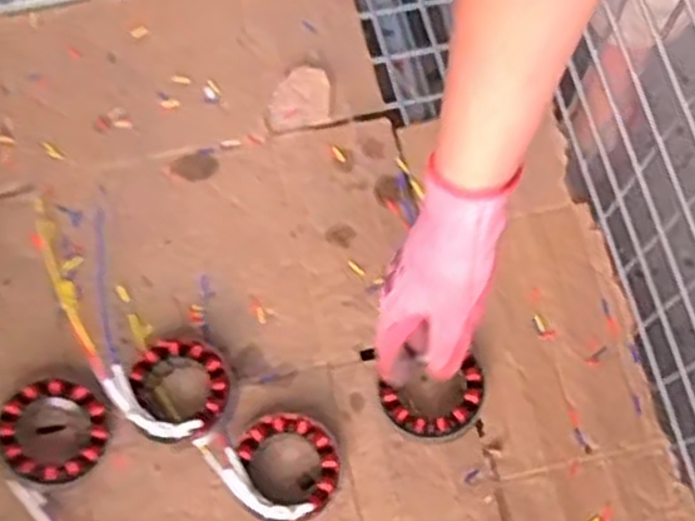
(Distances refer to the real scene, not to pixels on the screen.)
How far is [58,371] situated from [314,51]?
1.198ft

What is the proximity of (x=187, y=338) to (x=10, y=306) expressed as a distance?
0.150 meters

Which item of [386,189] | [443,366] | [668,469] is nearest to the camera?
[443,366]

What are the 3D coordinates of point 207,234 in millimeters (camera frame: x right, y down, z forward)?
(-122, -22, 783)

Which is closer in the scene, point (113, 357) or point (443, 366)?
point (443, 366)

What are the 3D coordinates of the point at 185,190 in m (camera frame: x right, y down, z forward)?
(-0.143, -0.061, 0.798)

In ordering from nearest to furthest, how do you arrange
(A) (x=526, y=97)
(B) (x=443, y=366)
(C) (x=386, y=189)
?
(A) (x=526, y=97)
(B) (x=443, y=366)
(C) (x=386, y=189)

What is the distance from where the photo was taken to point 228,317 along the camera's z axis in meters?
0.762

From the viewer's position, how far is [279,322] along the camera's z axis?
0.763 meters

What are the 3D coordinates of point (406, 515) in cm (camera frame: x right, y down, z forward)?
(4.7, 20.6, 71.9)

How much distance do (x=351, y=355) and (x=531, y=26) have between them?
41.1 centimetres

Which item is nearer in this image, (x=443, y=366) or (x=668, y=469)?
(x=443, y=366)

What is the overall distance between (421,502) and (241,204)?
0.975ft

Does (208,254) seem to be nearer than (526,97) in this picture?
No

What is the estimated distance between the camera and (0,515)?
0.700m

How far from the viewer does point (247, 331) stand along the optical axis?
2.495 feet

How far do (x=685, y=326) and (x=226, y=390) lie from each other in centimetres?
35.3

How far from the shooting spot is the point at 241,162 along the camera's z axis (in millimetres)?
806

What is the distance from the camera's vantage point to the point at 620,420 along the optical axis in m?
0.745

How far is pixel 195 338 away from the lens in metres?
0.758

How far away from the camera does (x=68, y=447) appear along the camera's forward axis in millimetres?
713

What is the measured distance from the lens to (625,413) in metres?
0.746

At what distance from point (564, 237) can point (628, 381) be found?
0.135m
